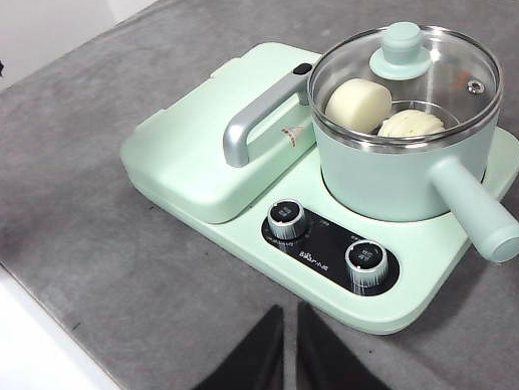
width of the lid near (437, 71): 10.3 centimetres
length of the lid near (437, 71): 15.4 centimetres
